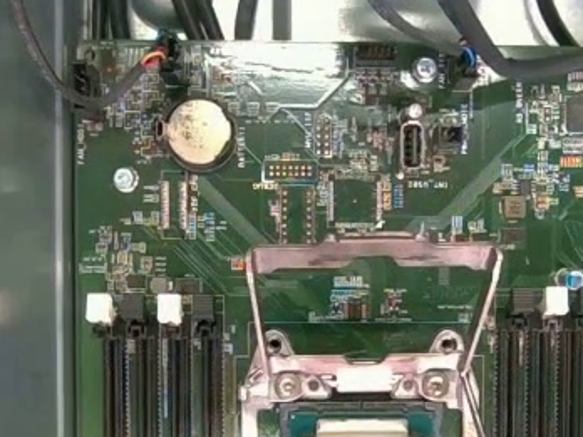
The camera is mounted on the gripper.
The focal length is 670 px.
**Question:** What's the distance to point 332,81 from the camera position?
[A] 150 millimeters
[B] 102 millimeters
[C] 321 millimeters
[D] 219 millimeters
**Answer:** [D] 219 millimeters

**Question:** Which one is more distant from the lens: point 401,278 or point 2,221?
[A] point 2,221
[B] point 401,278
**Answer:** [B] point 401,278

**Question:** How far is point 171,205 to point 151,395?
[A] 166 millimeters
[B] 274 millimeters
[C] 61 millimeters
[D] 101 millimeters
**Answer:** [C] 61 millimeters

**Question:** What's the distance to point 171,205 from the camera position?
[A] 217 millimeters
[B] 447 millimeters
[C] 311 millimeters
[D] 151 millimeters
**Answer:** [A] 217 millimeters

